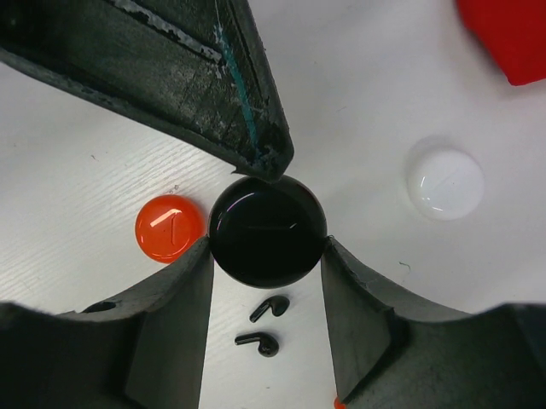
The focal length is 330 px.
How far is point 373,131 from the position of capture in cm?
23.9

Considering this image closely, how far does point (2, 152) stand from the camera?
0.25 metres

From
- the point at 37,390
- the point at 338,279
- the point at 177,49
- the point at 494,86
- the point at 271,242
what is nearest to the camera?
the point at 37,390

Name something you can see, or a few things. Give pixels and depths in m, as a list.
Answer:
- red case [169, 227]: 0.229 m
- white case [444, 183]: 0.218 m
- round black charging case [267, 230]: 0.128 m

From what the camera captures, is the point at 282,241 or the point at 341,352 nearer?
the point at 341,352

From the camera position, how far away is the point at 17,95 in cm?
25.0

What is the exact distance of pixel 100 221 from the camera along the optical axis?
0.820ft

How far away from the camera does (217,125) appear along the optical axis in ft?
0.30

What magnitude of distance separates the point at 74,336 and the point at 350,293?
6.7cm

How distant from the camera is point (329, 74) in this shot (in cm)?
23.9

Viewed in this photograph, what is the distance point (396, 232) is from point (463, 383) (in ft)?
0.68

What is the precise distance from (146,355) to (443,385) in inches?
1.99

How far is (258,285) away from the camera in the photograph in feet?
0.45

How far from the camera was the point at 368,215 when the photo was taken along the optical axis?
24.1cm

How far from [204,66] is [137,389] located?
7.5 centimetres

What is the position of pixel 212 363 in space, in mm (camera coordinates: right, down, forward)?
(-45, 119, 249)

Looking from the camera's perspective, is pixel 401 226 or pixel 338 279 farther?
pixel 401 226

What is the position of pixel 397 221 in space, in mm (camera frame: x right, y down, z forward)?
(90, 11, 240)
